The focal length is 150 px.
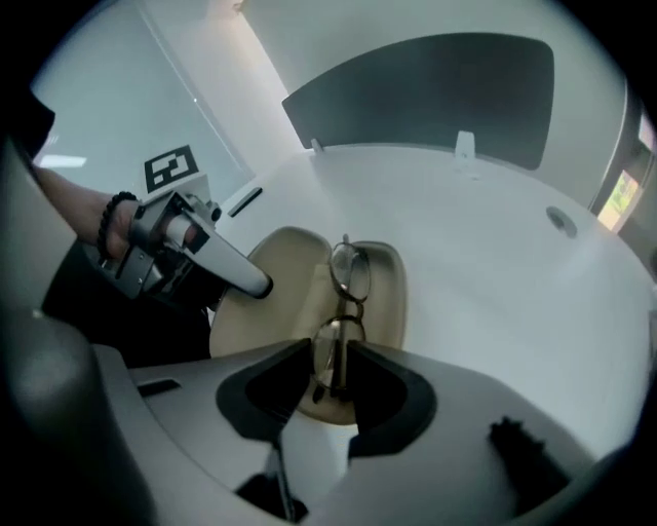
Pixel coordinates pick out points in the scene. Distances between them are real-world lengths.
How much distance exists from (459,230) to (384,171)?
208 mm

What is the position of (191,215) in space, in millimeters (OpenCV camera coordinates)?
(-121, -41, 105)

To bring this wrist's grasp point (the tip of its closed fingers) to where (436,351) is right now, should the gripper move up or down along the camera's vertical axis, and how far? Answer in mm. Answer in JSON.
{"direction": "down", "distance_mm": 22}

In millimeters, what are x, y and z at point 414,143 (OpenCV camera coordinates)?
(206, -292, 297)

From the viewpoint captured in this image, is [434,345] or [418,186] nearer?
[434,345]

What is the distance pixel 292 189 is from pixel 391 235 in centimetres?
31.8

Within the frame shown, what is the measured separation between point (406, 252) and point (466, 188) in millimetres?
169

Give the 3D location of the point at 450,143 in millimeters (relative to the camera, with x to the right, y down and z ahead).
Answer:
(259, -257, 234)

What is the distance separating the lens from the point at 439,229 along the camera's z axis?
169 mm

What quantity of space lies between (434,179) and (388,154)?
0.17 meters

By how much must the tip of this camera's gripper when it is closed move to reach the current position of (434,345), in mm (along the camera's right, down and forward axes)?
(96, 18, 2)

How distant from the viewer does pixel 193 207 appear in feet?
0.37

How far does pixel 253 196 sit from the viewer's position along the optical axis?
47.3 cm

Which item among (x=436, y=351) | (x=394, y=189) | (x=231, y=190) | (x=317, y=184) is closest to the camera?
(x=436, y=351)

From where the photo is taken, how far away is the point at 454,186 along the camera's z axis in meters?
0.20

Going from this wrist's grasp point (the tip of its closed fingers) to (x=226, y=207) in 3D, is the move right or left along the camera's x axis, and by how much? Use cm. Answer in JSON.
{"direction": "left", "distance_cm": 44.8}

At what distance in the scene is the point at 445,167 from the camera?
9.12 inches

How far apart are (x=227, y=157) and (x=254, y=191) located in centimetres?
37.6

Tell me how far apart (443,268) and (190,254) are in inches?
9.40

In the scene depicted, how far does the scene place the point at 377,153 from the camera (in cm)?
35.4

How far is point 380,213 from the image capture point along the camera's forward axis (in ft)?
0.73

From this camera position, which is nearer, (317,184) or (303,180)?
(317,184)

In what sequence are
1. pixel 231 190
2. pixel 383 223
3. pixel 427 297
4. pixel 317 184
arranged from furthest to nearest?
1. pixel 231 190
2. pixel 317 184
3. pixel 383 223
4. pixel 427 297

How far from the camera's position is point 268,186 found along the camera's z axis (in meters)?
0.50

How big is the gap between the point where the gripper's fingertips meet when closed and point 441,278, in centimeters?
13.0

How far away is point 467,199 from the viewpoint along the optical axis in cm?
17.5
